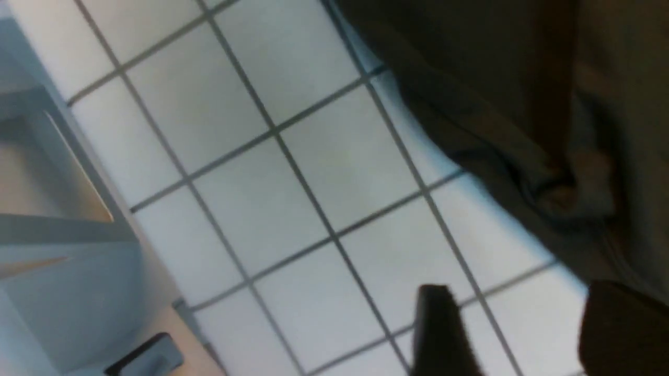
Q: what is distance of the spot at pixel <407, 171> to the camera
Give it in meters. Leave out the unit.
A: 0.184
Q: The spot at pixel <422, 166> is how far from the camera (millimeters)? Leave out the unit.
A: 183
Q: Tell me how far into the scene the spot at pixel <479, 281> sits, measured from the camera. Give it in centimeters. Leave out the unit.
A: 19.1
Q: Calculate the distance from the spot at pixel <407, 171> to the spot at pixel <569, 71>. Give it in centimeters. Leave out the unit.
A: 6.8
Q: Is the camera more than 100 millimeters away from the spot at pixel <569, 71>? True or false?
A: true
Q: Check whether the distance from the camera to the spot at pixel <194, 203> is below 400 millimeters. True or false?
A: true
